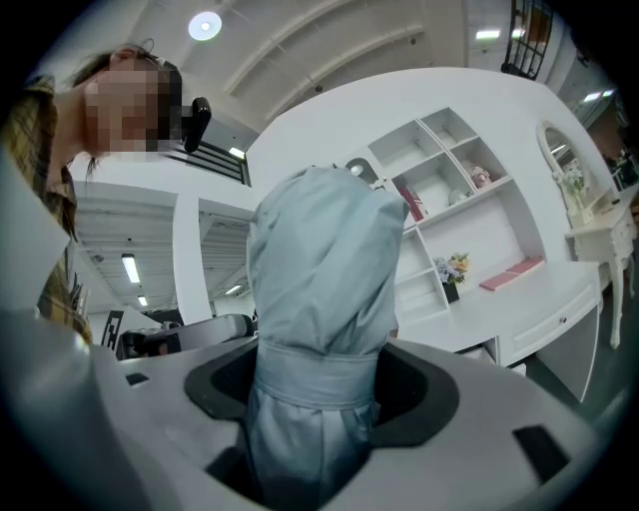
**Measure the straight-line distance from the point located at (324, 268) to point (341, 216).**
29mm.

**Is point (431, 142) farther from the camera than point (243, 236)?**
No.

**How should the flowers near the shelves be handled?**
Gently, holding the dark pot

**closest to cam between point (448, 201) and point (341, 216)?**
Point (341, 216).

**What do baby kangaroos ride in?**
Their mother's pouch

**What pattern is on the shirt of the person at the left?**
Plaid

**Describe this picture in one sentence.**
A fisheye view shows a light blue-grey fabric-covered form in front of the camera, with white shelves and a desk on the right, a person at the left and a high white ceiling above.

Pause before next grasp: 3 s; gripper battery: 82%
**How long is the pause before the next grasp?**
3 s

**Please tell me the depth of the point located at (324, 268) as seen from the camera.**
73mm.

